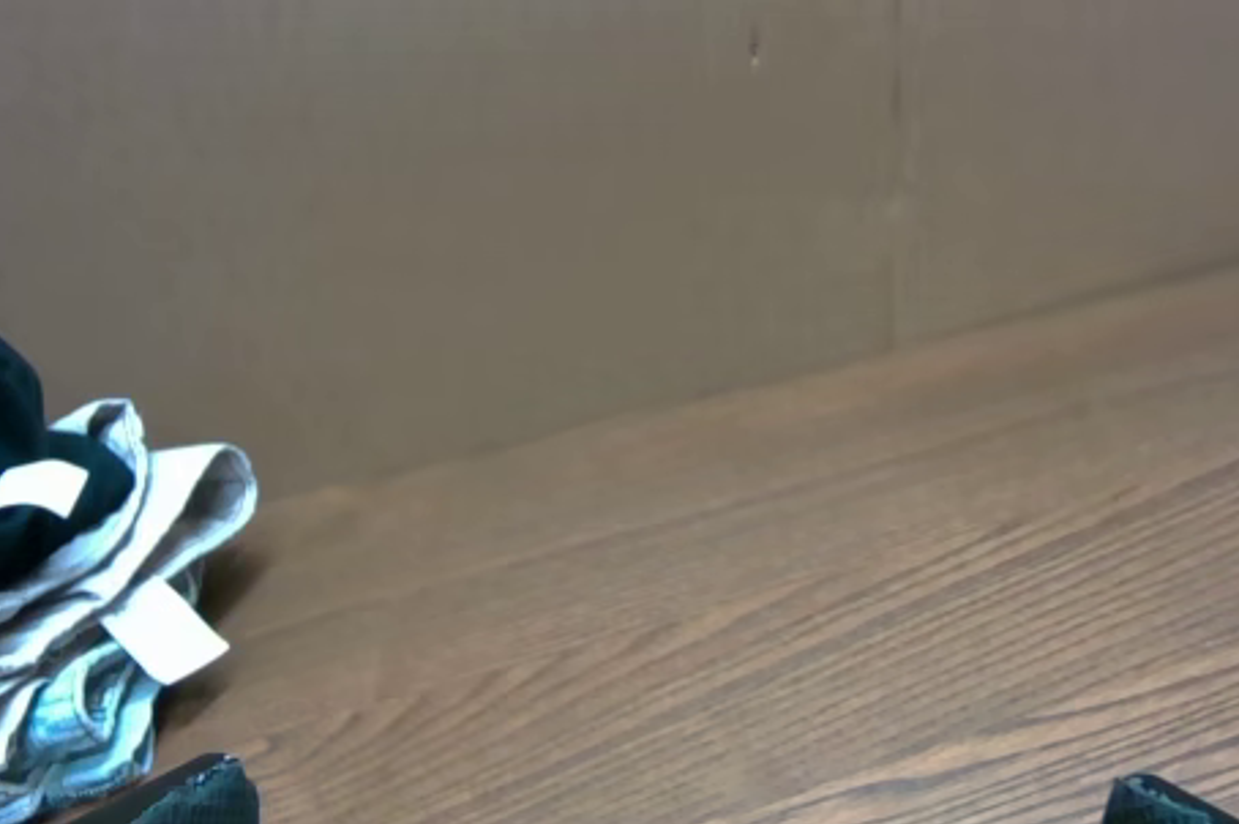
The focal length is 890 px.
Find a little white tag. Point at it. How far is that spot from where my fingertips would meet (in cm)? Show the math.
Where the fingertips would meet: pixel (676, 808), depth ≈ 9.5 cm
Little white tag: pixel (151, 623), depth ≈ 39.0 cm
Ahead = object depth - fingertip depth = 39.0 - 9.5 = 29.5 cm
Right of the fingertips ≈ -23.6 cm
Down from the fingertips ≈ 2.3 cm
Total distance = sqrt(ahead^2 + right^2 + down^2) = sqrt(29.5^2 + (-23.6)^2 + 2.3^2) = 37.8 cm
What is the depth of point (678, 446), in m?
0.583
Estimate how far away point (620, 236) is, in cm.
57.4
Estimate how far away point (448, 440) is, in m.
0.605
